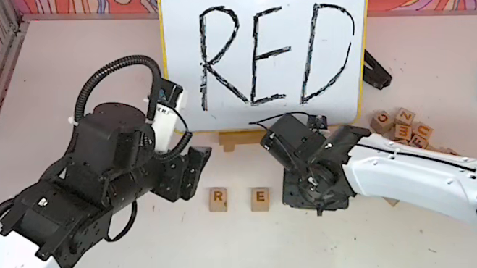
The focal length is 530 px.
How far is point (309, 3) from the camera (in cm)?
87.8
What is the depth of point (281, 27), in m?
0.89
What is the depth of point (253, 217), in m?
0.92
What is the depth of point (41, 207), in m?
0.52
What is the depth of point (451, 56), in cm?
114.3
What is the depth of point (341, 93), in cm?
94.4
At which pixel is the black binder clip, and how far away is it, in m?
(376, 73), 1.096 m
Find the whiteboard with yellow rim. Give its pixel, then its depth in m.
(237, 56), 0.912 m
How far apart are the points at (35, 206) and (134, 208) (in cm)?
17.5
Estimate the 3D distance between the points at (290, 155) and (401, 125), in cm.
37.0
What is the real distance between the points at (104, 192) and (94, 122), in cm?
7.3
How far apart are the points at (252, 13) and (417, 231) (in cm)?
46.4
